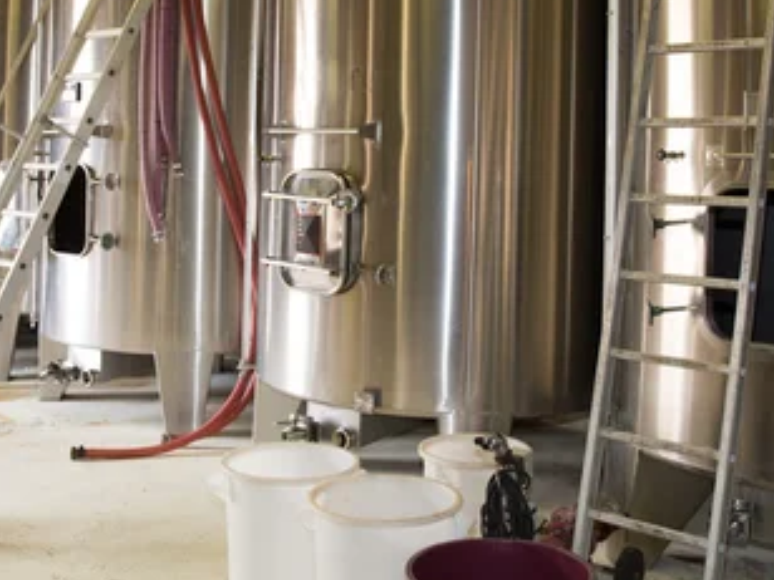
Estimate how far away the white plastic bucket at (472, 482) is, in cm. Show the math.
Opposite edges: (416, 453), (532, 453)
Physical size ≈ 31.1 cm
Size in the image = 532 - 416 = 116 px
Focal length ≈ 1140 px
Depth = focal length × physical size / size in the image = 1140 × 31.1 / 116 = 305.6 cm
